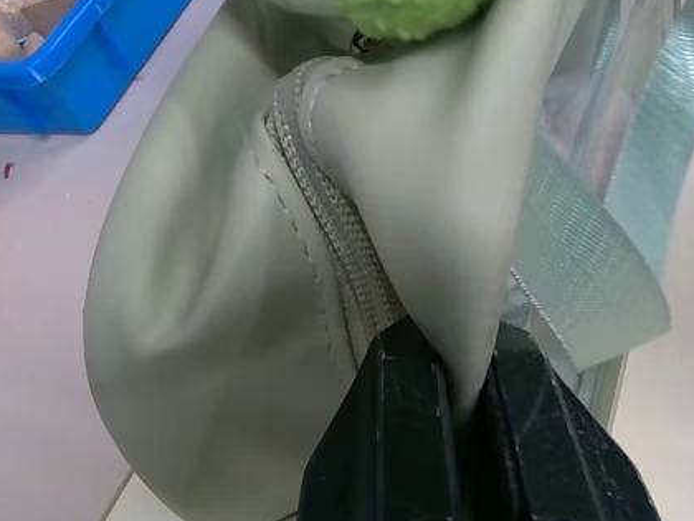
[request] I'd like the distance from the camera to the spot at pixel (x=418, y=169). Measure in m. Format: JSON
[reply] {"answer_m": 0.079}
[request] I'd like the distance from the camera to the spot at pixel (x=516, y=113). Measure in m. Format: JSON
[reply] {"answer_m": 0.077}
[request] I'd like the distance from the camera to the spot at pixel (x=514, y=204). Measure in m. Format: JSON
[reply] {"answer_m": 0.074}
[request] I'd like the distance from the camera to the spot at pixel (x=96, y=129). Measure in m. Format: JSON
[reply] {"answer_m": 0.435}
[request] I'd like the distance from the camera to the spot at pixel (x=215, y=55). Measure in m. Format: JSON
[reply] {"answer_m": 0.115}
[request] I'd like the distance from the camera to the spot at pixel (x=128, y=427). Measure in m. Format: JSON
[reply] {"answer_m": 0.104}
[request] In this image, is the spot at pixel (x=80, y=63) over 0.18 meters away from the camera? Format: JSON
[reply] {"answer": true}
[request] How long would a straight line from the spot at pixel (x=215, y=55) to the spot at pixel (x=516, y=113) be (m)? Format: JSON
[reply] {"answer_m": 0.060}
